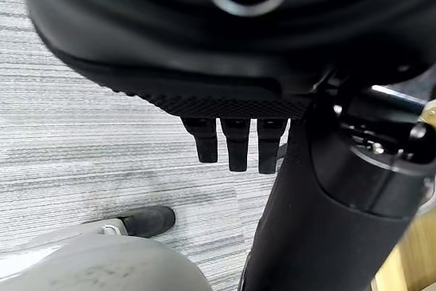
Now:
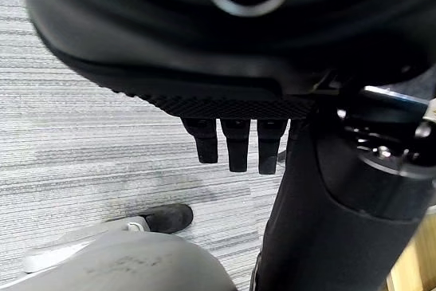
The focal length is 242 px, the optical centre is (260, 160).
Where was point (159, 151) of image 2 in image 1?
[140, 151]
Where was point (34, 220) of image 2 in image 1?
[5, 221]
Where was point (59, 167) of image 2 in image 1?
[32, 166]
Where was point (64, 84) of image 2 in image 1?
[41, 81]
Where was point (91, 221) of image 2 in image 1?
[66, 223]
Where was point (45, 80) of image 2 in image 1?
[20, 76]
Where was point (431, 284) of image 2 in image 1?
[416, 287]
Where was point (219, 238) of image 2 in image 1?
[203, 242]
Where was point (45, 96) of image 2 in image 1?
[20, 92]
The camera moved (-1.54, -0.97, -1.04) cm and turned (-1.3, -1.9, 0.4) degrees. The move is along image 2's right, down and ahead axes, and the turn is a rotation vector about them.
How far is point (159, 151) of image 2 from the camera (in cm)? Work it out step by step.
Match in image 1: (140, 151)
Lens distortion: small
Without the rotation = (140, 151) rotated by (1.3, 1.9, -0.4) degrees = (150, 146)
Parallax in x = 150 - 159 = -9 px, too small to triangulate
Estimated depth ~ 54.7 cm
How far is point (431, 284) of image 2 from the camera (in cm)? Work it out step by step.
Match in image 1: (416, 287)
Lens distortion: small
Without the rotation = (416, 287) rotated by (1.3, 1.9, -0.4) degrees = (427, 282)
Parallax in x = 427 - 431 = -4 px, too small to triangulate
Estimated depth ~ 44.5 cm
